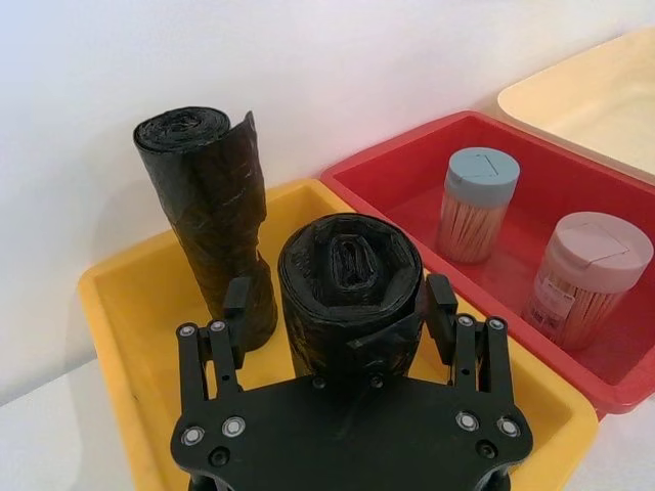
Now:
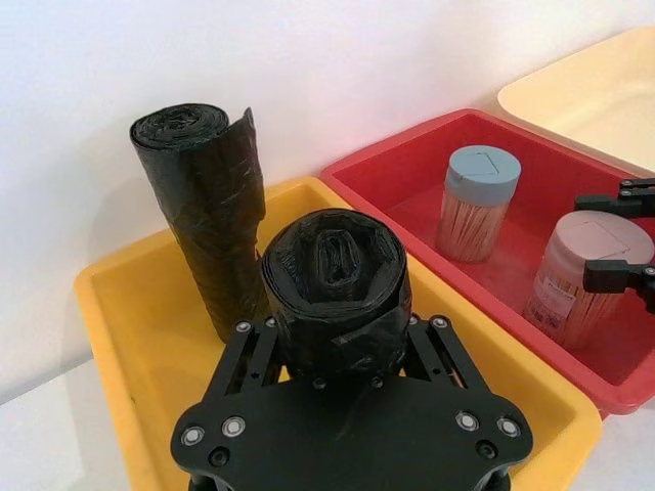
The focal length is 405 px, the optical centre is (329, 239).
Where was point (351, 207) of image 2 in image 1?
[353, 209]
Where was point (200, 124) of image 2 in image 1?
[202, 127]
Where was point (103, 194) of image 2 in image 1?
[107, 196]
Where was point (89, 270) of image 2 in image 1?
[92, 271]
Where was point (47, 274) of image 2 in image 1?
[51, 275]
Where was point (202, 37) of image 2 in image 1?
[204, 41]
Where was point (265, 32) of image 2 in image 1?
[266, 35]
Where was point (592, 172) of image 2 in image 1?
[591, 174]
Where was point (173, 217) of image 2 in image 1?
[175, 218]
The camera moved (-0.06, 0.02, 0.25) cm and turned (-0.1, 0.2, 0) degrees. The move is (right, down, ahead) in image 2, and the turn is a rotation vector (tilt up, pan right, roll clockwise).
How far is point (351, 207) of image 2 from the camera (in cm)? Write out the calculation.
In image 1: (353, 209)
Lens distortion: small
With the camera's turn undone = (353, 209) rotated by (0.1, -0.2, 0) degrees = (352, 208)
Parallax in x = 352 − 351 = 1 px, too small to triangulate
Depth ≈ 28.3 cm
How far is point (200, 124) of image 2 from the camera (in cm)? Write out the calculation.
In image 1: (202, 127)
Lens distortion: small
With the camera's turn undone = (202, 127) rotated by (0.1, -0.2, 0) degrees = (200, 126)
Parallax in y = 126 − 124 = 2 px, too small to triangulate
Depth ≈ 18.0 cm
